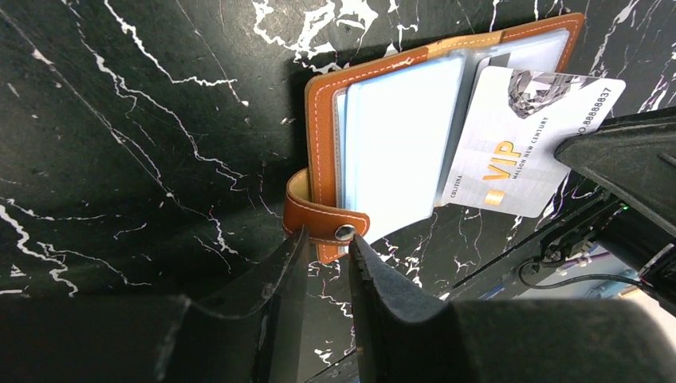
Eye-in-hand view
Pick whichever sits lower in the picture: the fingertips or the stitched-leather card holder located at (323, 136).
In the picture, the fingertips appear lower than the stitched-leather card holder located at (323, 136).
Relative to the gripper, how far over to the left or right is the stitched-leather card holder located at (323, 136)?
That's 0.1 centimeters to the left.
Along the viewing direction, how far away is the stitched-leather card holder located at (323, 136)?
I'd estimate 13.4 centimeters.
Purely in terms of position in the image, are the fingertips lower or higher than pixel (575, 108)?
In the image, the fingertips appear lower than pixel (575, 108).
